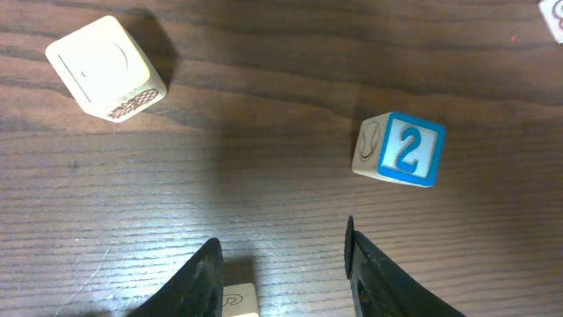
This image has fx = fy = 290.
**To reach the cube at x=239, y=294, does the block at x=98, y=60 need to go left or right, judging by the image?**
Right

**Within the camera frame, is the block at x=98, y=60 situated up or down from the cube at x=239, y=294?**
Up

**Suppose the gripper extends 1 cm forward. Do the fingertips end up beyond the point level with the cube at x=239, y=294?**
No

